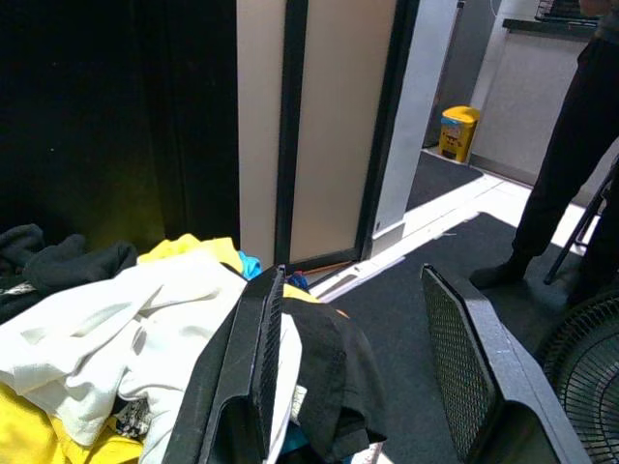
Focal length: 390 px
The image puts point 281,238 at a depth of 112.7 centimeters.
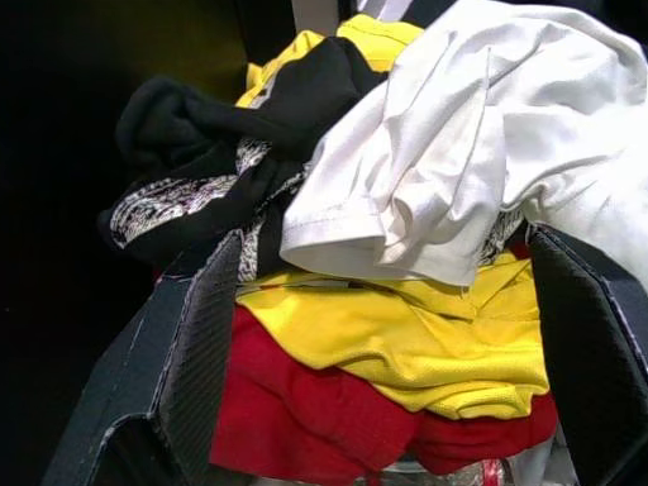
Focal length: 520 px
The image puts point 104,377 at a depth of 7.1 centimeters.
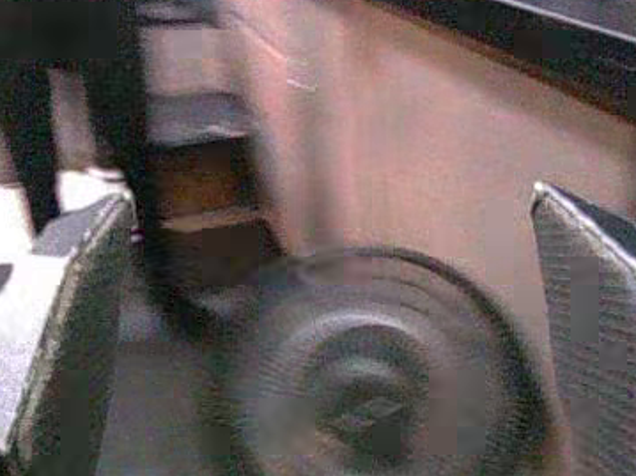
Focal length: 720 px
The image puts point 457,473 at a depth of 76.0 centimeters.
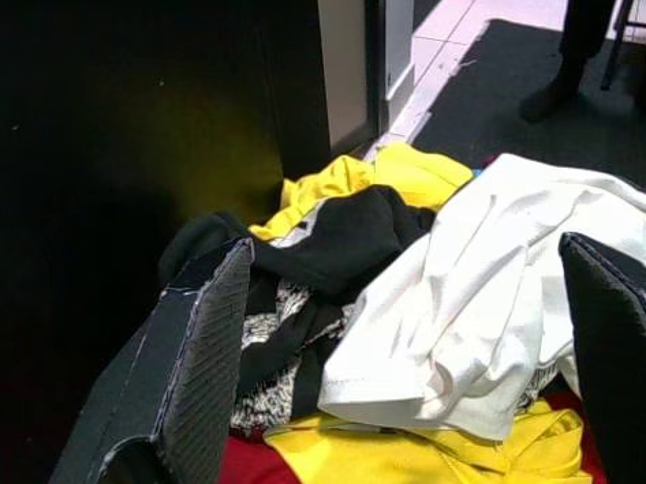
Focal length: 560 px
The image puts point 380,318 at a depth of 27.8 centimeters.
